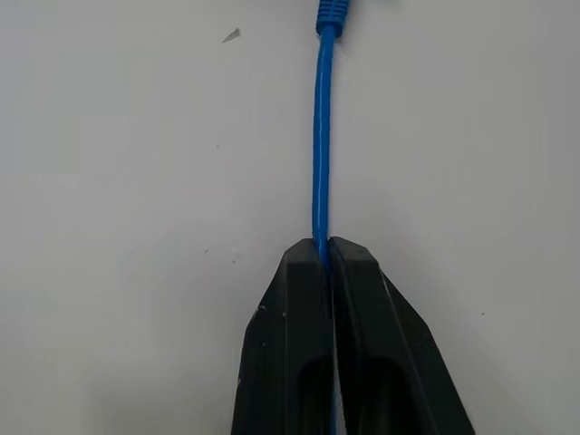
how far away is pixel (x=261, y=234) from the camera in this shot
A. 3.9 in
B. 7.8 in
A

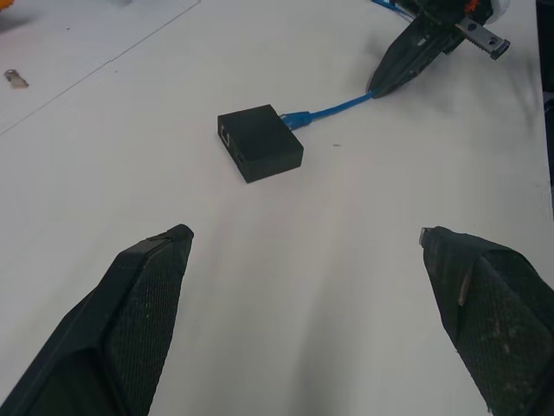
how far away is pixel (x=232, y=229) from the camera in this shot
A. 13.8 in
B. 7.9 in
B

